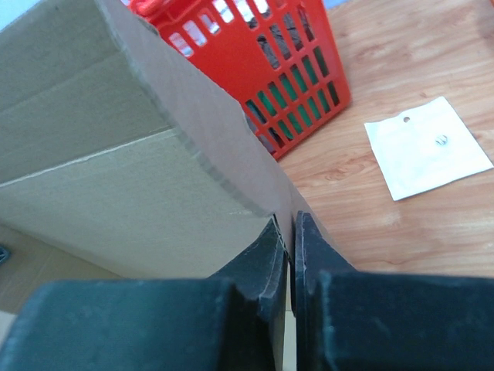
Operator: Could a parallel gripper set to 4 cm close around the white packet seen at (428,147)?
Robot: no
